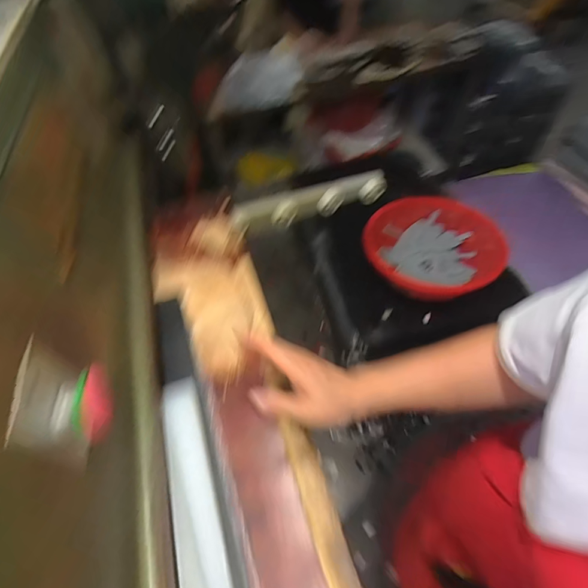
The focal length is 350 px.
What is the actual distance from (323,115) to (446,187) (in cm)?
67.4

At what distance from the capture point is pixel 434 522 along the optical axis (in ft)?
1.711

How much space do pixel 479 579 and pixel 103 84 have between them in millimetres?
975

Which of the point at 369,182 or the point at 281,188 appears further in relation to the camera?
the point at 281,188

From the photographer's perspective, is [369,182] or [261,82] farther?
[261,82]

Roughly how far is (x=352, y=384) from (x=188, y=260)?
40.9cm

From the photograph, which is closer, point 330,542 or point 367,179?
point 330,542

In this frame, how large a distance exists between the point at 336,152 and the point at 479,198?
0.719m

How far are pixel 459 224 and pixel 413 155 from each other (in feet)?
2.111

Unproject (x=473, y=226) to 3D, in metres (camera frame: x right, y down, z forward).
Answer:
(0.577, -0.217, 1.139)

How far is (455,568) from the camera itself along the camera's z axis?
0.457 meters

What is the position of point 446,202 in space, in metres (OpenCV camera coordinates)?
(0.506, -0.305, 1.175)

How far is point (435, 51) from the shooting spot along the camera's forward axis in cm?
135.8

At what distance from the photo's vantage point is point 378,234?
3.778 ft

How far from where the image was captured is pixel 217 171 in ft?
5.129

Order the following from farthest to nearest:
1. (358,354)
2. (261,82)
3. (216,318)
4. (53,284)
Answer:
(261,82) > (358,354) > (216,318) > (53,284)

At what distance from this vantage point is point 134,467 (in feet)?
1.308

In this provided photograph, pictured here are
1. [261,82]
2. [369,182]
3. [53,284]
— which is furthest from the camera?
[261,82]

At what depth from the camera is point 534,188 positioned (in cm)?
157.6

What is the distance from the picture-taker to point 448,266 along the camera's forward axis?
3.632 feet

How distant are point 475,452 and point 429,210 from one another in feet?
2.917

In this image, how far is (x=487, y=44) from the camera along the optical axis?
58.29 inches

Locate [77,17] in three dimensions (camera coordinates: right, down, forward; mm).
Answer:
(-378, -482, 617)
